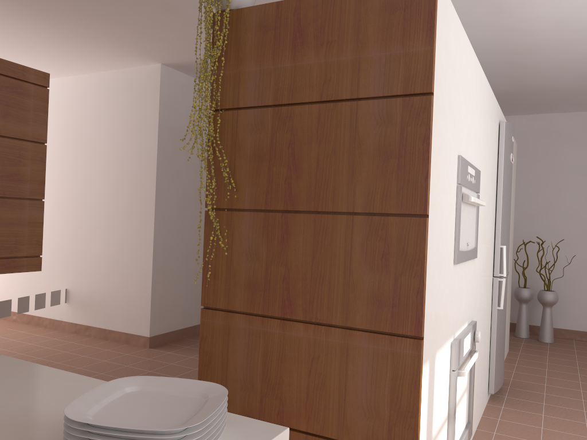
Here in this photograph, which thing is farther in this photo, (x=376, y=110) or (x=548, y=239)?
(x=548, y=239)

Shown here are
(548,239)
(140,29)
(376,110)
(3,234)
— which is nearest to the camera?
(376,110)

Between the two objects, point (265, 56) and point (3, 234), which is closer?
point (265, 56)

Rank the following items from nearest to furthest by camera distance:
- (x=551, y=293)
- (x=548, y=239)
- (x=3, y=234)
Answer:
(x=3, y=234)
(x=551, y=293)
(x=548, y=239)

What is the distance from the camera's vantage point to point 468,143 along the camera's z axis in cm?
233

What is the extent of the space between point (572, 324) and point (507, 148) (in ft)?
10.2

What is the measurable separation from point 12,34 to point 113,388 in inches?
153

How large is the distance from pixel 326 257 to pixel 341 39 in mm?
778

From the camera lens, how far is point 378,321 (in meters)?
1.72

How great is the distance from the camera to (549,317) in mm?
5340

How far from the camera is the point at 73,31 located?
376 centimetres

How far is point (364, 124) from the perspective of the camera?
5.78 feet

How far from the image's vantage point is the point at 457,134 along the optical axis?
6.85 feet

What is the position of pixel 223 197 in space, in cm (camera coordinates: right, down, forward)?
(-28, -9, 203)

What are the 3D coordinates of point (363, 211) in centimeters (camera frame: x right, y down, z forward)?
(24, -3, 176)

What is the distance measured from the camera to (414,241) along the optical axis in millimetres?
1674

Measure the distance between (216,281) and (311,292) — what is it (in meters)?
0.42

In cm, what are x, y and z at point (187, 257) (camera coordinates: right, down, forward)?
(-101, 36, 487)

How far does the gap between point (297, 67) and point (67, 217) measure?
151 inches

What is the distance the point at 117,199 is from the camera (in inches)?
184

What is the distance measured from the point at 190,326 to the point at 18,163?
98.3 inches

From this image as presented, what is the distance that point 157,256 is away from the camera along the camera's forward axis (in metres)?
4.51

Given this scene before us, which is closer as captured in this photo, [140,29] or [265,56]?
[265,56]
